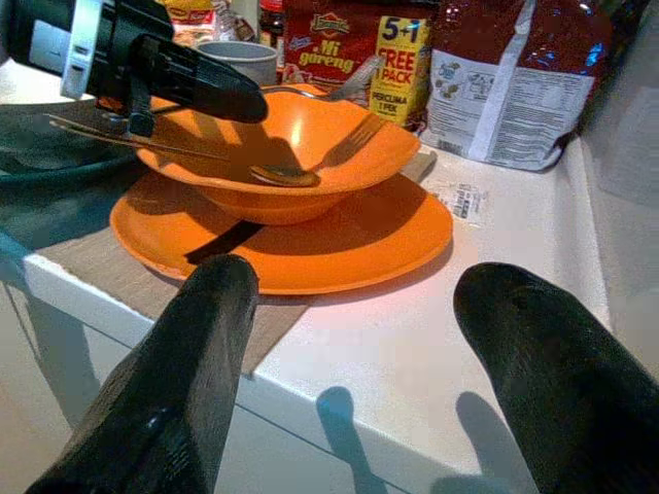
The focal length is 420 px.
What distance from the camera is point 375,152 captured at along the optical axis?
1.017 feet

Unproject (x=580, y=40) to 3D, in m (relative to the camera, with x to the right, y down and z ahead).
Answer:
(0.218, -0.178, 0.364)

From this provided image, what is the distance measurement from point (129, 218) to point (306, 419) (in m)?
0.169

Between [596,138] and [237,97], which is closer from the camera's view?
[237,97]

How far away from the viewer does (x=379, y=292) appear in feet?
0.831

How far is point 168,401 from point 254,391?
0.161m

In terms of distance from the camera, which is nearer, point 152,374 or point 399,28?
point 152,374

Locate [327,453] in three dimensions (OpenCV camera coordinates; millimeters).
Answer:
(-1, 111, 222)

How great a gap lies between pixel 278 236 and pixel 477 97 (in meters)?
0.262

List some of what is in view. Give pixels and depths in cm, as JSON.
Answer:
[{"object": "gold spoon", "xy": [280, 176], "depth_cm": 34.1}]

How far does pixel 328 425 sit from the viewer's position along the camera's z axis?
0.196m

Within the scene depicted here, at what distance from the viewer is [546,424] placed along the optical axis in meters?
0.071

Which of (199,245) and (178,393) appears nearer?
(178,393)

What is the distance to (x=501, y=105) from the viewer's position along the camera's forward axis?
16.14 inches

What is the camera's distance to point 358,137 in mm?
333

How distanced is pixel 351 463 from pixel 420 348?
6.6 centimetres

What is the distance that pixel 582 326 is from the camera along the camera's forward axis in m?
0.071

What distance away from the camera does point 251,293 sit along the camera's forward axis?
0.101 metres
